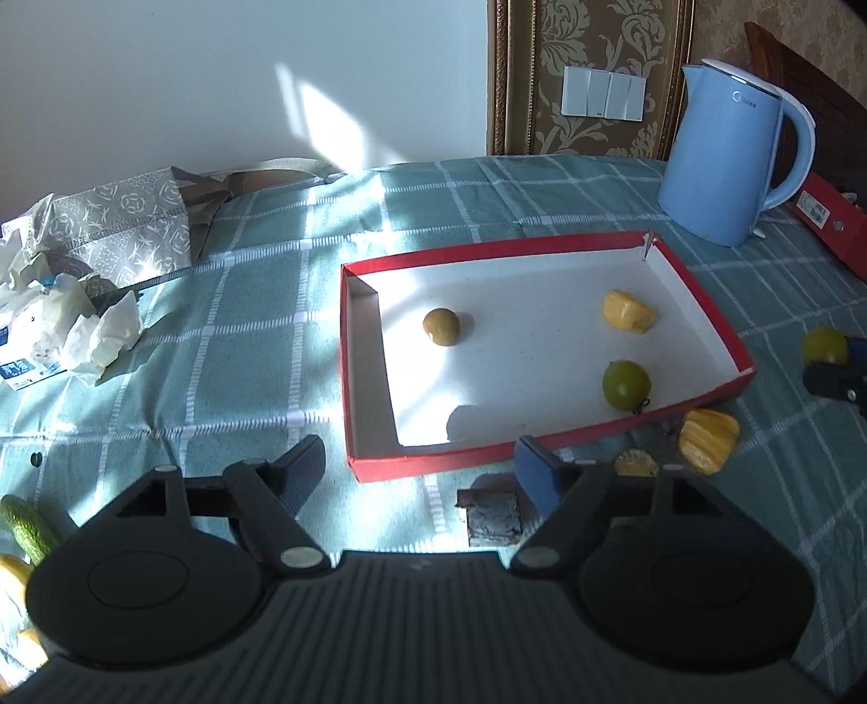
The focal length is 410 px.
The real width of the brown round fruit is roughly 2.8cm.
Looking through the camera, the small green tomato is about 24.6cm away.
The real-world distance between the small green tomato seen at column 625, row 383 and the brown round fruit seen at column 441, row 327 is approximately 13.8cm.
The brown round fruit is at a depth of 29.8cm.
